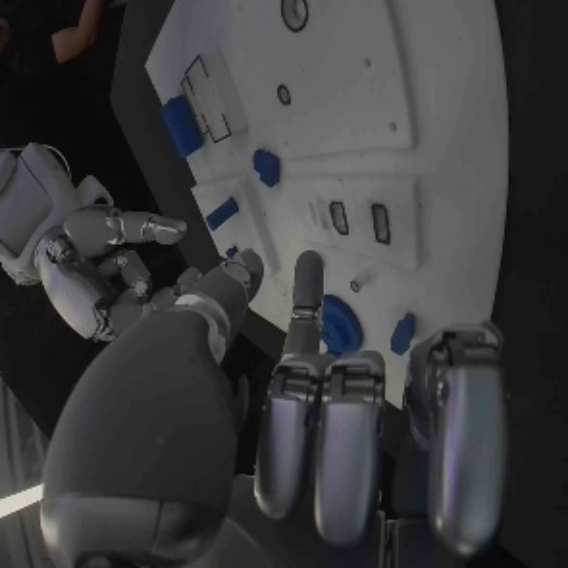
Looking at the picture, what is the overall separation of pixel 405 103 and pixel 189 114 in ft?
0.823

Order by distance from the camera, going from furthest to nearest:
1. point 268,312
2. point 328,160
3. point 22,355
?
point 22,355 → point 268,312 → point 328,160

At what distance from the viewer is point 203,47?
0.692 ft

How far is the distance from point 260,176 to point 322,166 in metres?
0.067

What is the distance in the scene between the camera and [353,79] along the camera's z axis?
13.3 cm

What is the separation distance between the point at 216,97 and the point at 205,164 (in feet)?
0.437

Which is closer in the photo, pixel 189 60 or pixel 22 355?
pixel 189 60

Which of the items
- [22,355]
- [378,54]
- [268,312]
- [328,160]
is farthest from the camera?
[22,355]

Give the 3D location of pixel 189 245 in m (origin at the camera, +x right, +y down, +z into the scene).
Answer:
(-0.230, -0.080, 0.615)

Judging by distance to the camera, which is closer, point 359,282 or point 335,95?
point 335,95

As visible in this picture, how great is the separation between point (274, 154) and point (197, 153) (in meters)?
0.159

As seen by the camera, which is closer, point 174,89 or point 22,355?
point 174,89

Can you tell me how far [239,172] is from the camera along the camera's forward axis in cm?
28.7

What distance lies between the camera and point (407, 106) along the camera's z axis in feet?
0.395

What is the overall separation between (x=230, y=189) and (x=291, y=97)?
145 millimetres

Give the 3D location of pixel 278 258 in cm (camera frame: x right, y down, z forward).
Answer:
(-0.7, -2.5, 32.5)

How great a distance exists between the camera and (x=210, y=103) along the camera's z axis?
0.224 meters

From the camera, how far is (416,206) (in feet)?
0.488

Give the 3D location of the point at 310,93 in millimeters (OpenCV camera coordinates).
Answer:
(20, -100, 158)

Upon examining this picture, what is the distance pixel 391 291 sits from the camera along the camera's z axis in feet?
0.677

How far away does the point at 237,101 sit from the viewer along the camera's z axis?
221 mm

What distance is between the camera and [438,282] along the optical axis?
0.543ft

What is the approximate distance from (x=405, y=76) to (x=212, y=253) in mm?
451
